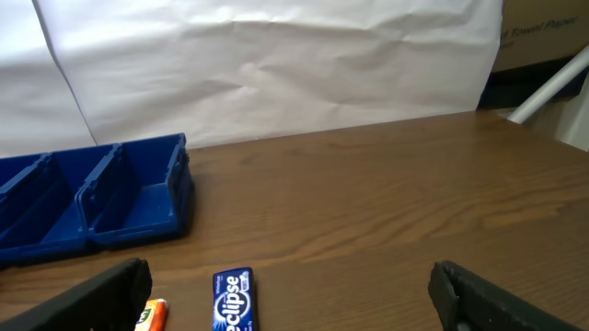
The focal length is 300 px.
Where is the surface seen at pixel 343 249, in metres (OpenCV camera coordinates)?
(0.057, 0.091, 0.339)

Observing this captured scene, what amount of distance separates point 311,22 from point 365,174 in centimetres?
27.9

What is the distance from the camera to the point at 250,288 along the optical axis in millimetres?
277

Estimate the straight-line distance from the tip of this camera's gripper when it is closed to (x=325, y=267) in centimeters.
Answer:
23.4

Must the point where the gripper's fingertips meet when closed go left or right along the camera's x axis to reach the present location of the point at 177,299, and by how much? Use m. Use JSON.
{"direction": "left", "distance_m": 0.115}

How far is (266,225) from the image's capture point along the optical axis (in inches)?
15.21

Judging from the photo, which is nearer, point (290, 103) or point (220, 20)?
point (220, 20)

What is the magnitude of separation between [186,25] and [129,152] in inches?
8.83

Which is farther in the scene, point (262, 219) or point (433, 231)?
point (262, 219)

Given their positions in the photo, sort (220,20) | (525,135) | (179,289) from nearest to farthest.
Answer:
1. (179,289)
2. (220,20)
3. (525,135)

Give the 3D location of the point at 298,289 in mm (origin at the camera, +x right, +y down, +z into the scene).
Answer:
(6, 119, 297)

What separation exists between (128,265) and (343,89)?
0.56 m

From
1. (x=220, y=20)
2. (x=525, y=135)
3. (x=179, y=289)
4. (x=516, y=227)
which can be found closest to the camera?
(x=179, y=289)

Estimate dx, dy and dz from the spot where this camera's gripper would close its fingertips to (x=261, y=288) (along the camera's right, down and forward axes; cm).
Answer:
(-3.1, 9.0, 20.2)

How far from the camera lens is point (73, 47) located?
480mm

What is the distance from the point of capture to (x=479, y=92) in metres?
0.66

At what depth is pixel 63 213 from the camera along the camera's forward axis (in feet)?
1.43

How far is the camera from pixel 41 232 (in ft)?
1.29

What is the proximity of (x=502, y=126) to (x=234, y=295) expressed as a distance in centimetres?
60.5

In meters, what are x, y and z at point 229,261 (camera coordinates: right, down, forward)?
(-0.071, 0.104, 0.337)

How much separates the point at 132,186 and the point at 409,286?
40.2cm

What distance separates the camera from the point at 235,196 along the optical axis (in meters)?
0.45

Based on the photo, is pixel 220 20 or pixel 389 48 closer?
pixel 220 20

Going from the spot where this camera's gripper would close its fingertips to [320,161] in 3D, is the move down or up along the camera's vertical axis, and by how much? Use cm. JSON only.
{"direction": "up", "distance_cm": 4.3}

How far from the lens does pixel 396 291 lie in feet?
0.94

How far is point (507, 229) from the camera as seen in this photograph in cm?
34.7

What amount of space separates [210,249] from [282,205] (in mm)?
115
